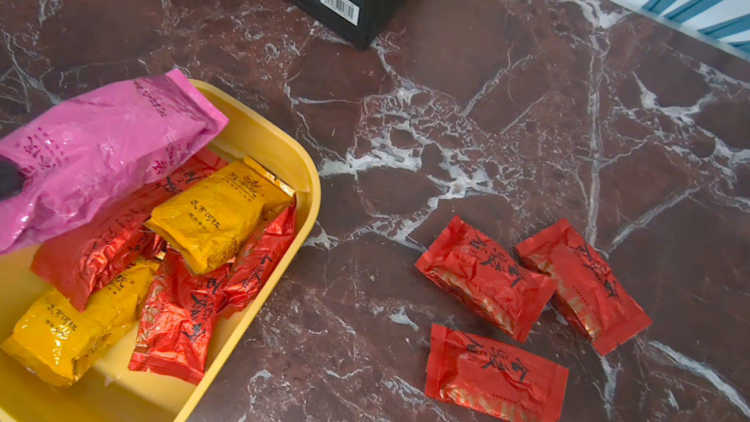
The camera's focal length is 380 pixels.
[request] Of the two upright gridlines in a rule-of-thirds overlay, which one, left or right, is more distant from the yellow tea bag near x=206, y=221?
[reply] right
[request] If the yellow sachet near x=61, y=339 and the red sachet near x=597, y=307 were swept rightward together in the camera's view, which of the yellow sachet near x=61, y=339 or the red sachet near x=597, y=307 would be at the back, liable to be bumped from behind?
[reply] the yellow sachet
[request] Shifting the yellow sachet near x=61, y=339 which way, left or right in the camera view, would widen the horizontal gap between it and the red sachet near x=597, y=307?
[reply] left
